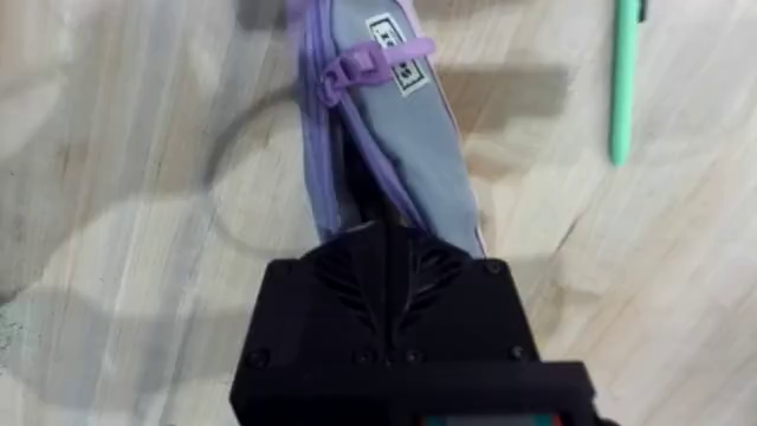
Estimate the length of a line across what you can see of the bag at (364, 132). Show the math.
Real size: about 7.5 cm
Opposite edges: (304, 143), (453, 118)
Size in the image = sqrt((453 - 304)^2 + (143 - 118)^2) = 151 px
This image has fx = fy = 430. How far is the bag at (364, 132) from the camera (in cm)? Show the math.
Distance = focal length * real size / size in the image = 430 * 7.5 / 151 = 21.4 cm
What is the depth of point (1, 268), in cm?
32.9
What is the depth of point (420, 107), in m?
0.21
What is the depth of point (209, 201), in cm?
30.2
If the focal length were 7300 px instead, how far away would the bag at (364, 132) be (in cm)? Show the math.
Distance = focal length * real size / size in the image = 7300 * 7.5 / 151 = 362.6 cm
